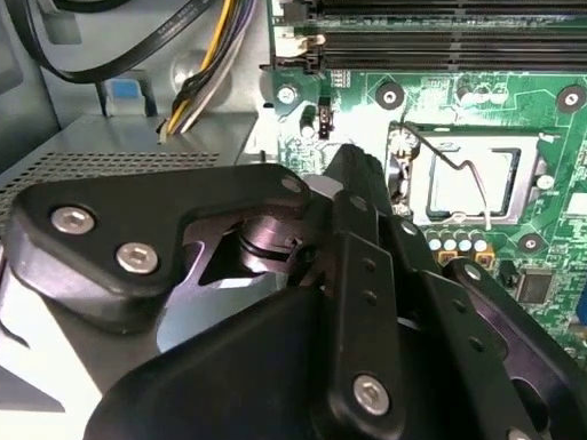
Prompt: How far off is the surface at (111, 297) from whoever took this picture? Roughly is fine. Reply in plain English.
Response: About 7 cm from the camera.

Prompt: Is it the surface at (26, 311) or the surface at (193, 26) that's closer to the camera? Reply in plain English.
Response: Closer: the surface at (26, 311)

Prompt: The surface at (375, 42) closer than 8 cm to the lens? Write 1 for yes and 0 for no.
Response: 0

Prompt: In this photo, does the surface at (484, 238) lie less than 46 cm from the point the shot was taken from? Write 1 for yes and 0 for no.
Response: 1

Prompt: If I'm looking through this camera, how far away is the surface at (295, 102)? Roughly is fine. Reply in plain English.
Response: Approximately 19 cm.

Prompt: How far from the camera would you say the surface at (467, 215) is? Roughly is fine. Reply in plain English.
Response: That's 21 cm.

